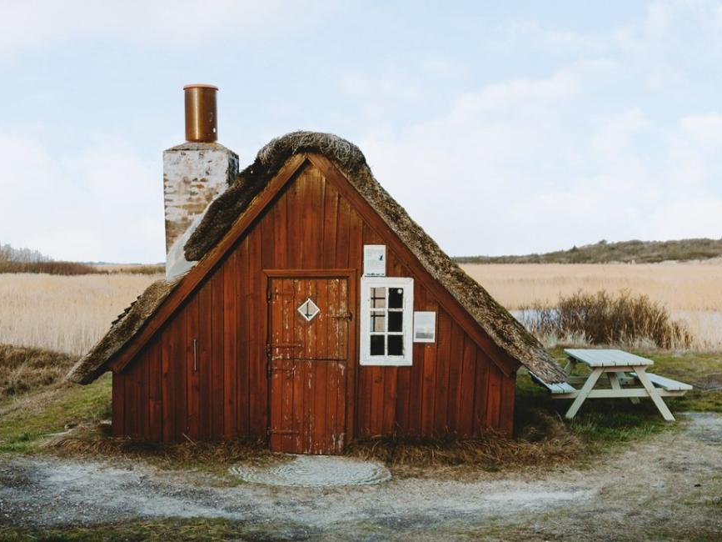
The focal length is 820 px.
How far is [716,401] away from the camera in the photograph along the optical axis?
13.3m

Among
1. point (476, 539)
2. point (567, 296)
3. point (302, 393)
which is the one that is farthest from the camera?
point (567, 296)

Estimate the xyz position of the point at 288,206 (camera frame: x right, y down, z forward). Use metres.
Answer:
(-0.79, -0.70, 8.96)

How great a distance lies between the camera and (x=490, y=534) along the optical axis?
21.6 ft

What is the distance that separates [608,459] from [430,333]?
2.48 meters

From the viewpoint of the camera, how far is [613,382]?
11680 millimetres

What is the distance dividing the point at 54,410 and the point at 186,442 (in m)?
4.49

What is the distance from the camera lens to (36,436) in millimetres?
10567

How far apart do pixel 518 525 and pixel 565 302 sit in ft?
56.7

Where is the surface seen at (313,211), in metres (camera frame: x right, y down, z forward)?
(-0.52, -0.65, 8.96)

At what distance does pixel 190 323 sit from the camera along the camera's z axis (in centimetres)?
910

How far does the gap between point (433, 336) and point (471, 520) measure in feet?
8.25

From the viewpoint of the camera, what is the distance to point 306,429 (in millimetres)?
9121

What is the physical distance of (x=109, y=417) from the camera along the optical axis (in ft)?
37.0

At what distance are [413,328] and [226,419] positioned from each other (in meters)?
2.32

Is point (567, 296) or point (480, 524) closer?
point (480, 524)

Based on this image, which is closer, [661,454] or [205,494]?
[205,494]

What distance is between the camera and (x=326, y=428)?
9.13 meters

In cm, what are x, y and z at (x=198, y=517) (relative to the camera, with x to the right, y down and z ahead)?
(-137, 208, 688)

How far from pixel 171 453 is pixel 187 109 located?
411 cm

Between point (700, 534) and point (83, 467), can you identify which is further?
point (83, 467)

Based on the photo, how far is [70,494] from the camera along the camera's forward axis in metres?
7.60

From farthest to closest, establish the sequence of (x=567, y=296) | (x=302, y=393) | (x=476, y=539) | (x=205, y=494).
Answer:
(x=567, y=296) > (x=302, y=393) > (x=205, y=494) > (x=476, y=539)
